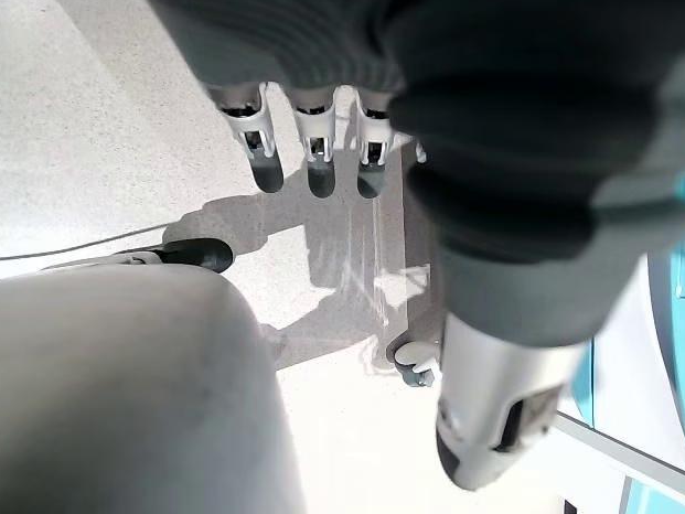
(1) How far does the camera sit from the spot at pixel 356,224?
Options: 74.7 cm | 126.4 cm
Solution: 74.7 cm
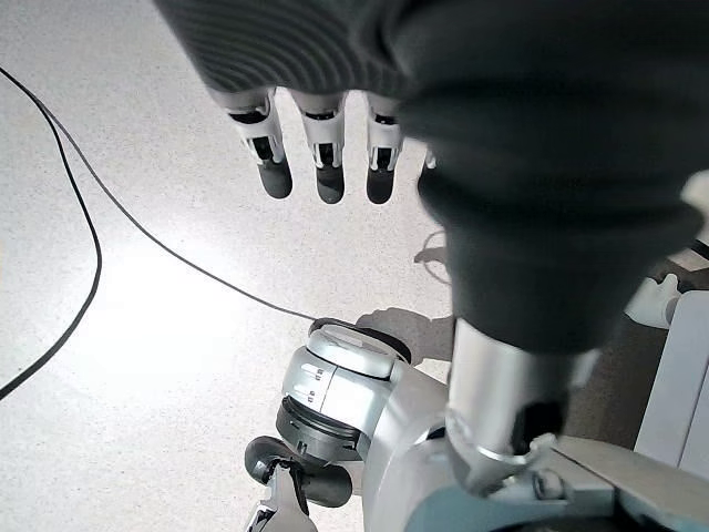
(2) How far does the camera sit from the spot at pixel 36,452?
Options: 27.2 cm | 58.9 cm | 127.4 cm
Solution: 58.9 cm
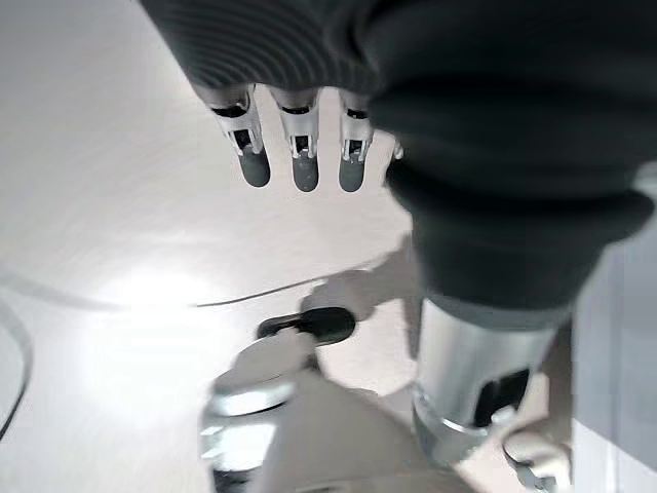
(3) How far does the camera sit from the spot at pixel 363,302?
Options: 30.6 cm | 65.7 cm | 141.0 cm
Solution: 65.7 cm
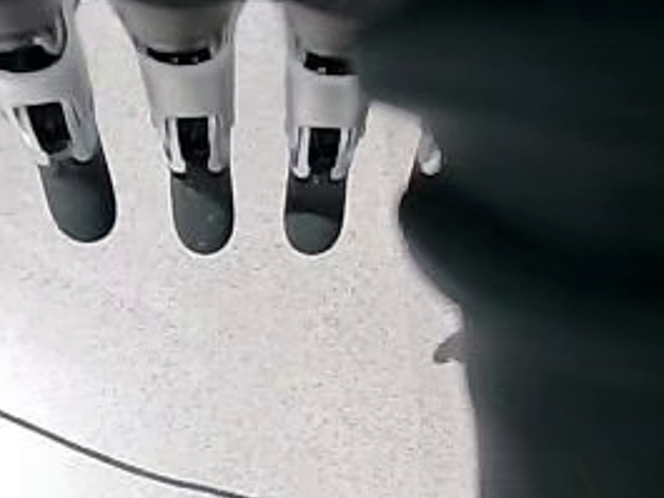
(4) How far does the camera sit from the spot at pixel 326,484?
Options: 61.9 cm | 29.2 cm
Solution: 61.9 cm
